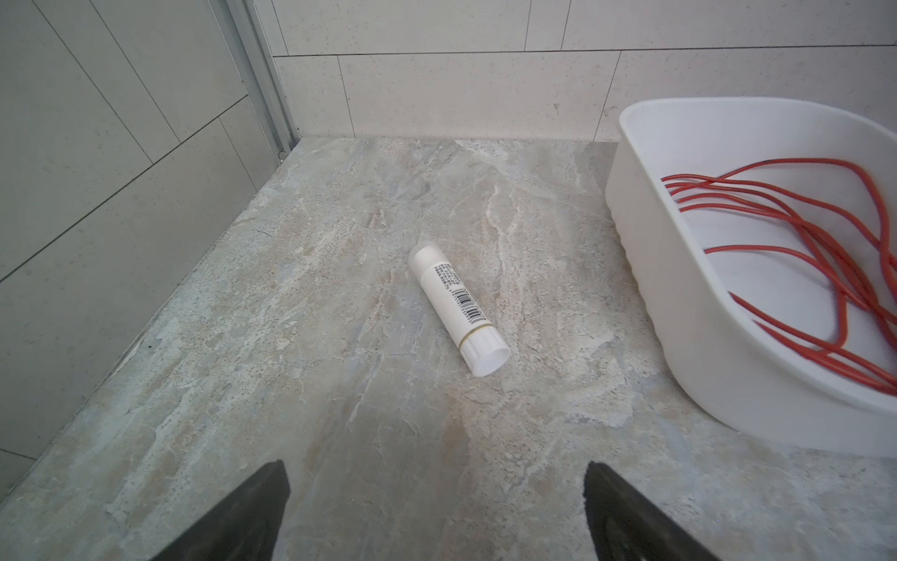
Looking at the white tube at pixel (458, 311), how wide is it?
2.3 cm

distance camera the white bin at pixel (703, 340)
14.2 cm

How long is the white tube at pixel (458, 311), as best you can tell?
9.8 cm

